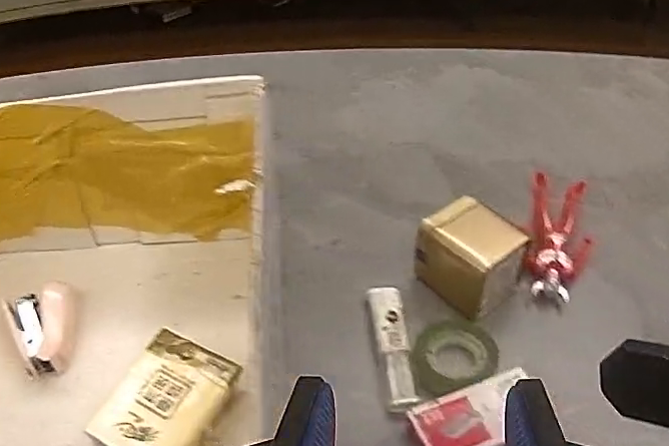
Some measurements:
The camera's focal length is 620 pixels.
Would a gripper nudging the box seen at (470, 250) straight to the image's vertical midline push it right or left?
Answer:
left
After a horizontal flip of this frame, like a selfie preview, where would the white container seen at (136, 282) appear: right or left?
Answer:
right
